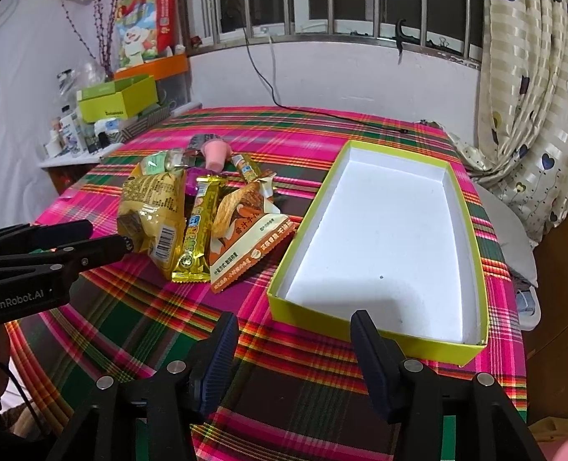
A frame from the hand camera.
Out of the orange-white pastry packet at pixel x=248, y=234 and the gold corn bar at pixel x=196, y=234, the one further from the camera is the gold corn bar.
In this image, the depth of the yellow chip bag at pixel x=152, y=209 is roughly twenty centimetres.
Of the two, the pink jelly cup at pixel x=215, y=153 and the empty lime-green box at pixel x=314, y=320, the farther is the pink jelly cup.
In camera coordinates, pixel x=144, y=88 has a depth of sixty-one centimetres.
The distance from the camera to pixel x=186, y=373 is seven centimetres.
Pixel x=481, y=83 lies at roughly forty-seven centimetres from the camera.
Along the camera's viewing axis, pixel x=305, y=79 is seventy-four centimetres out.
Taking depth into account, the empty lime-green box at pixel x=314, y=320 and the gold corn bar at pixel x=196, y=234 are thirteen centimetres apart.
